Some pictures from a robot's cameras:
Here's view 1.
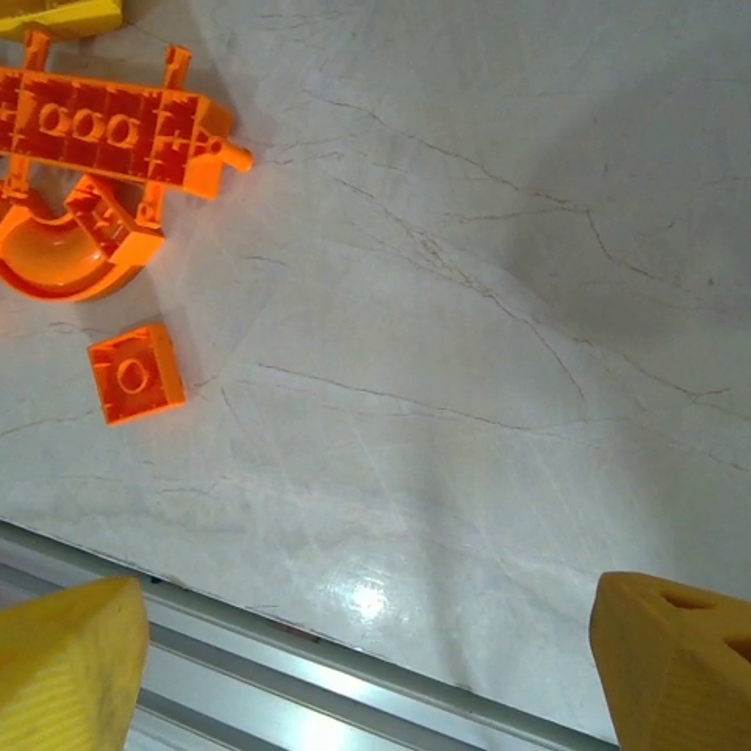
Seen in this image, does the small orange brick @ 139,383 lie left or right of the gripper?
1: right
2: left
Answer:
2: left
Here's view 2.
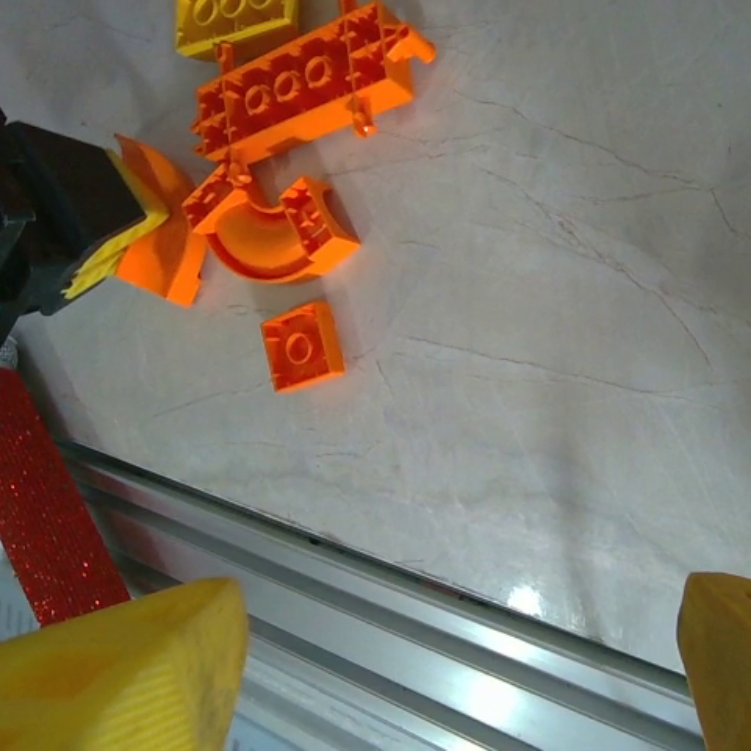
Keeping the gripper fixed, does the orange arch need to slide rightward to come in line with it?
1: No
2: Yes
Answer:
2: Yes
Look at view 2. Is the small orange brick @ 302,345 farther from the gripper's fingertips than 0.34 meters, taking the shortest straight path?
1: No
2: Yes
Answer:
1: No
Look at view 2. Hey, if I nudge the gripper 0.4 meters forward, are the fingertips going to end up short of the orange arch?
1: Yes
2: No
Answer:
2: No
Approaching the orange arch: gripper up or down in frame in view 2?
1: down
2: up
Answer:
2: up
